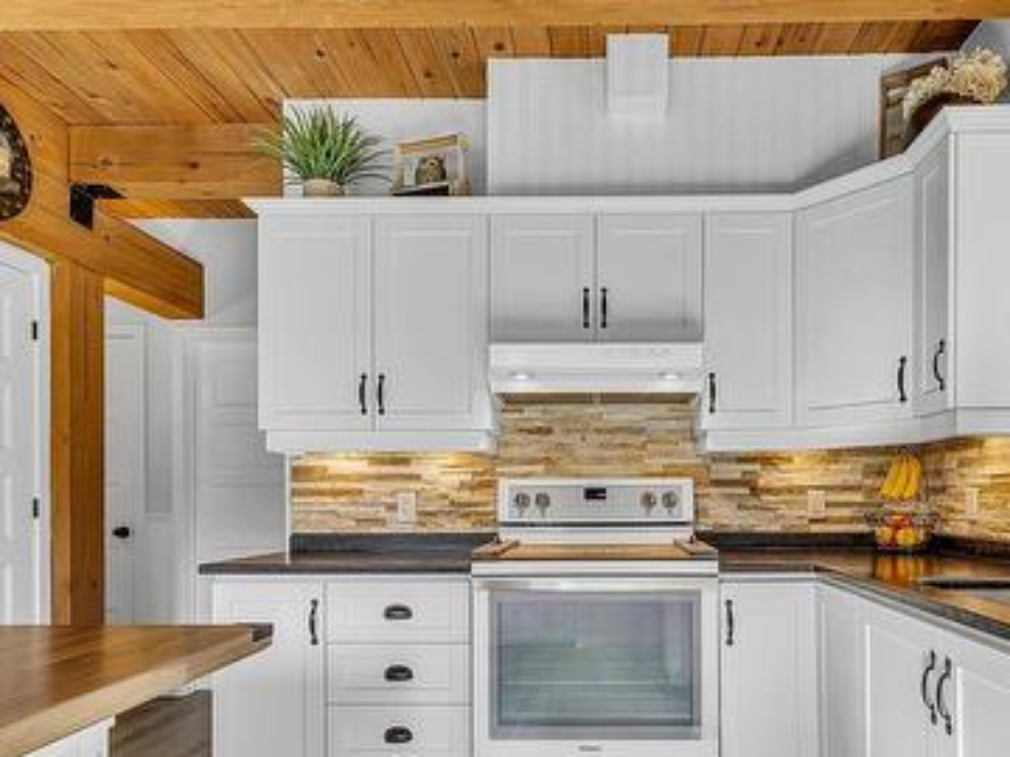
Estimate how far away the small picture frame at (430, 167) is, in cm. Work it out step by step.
Edge pixels: (392, 165), (468, 165)
True span: about 29.3 cm
Span in the image = 468 - 392 = 76 px
Focal length: about 810 px
Depth = focal length * true span / span in the image = 810 * 29.3 / 76 = 312.3 cm
